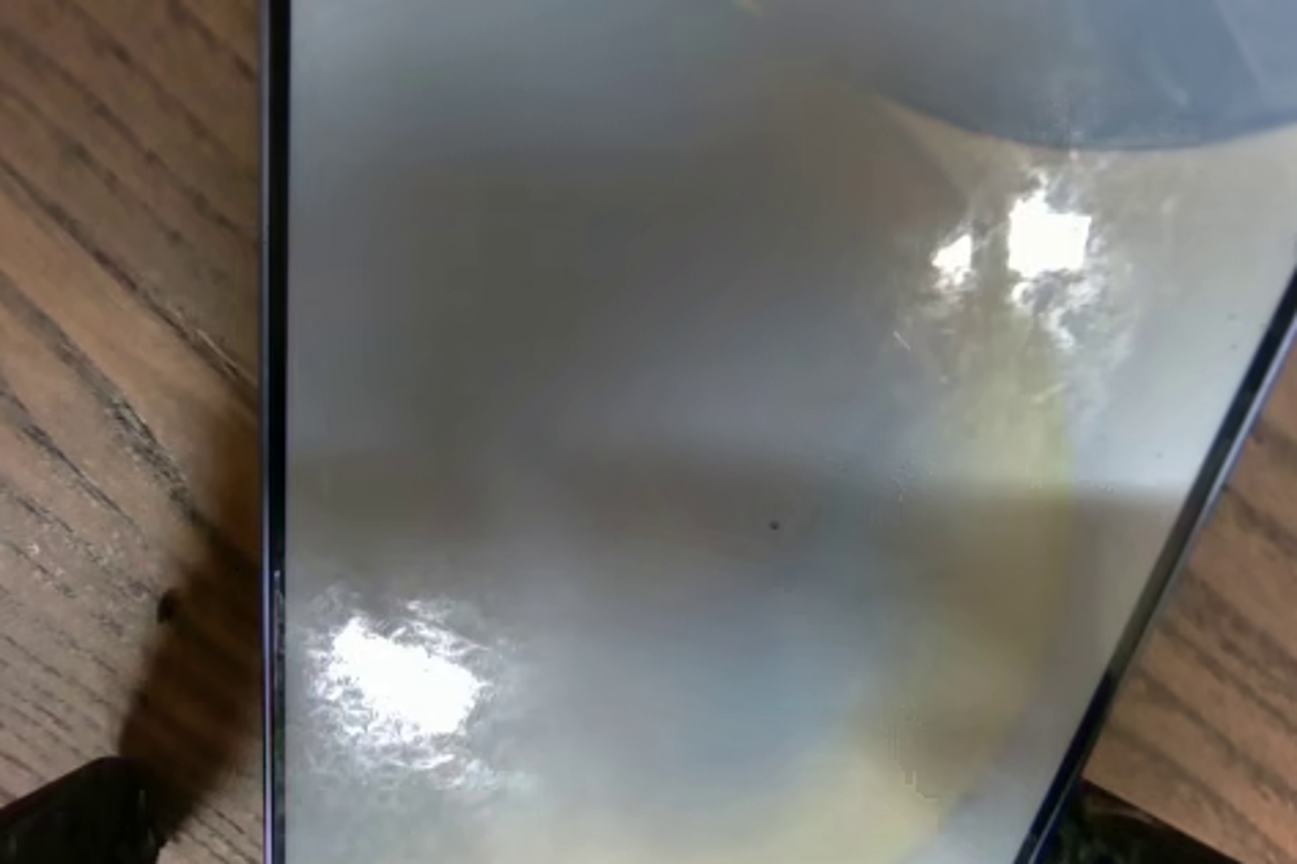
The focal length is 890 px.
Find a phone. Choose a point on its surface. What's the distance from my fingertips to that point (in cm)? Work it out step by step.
Where the fingertips would meet: pixel (580, 811), depth ≈ 9.5 cm
Phone: pixel (791, 292), depth ≈ 7.2 cm
Forward = object depth - fingertip depth = 7.2 - 9.5 = -2.3 cm
Right of the fingertips ≈ 1.7 cm
Down from the fingertips ≈ -5.0 cm
Straight-line distance = sqrt(forward^2 + right^2 + down^2) = sqrt((-2.3)^2 + 1.7^2 + (-5.0)^2) = 5.8 cm
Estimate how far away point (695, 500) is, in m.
0.080
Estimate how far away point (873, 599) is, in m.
0.084
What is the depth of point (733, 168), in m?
0.069
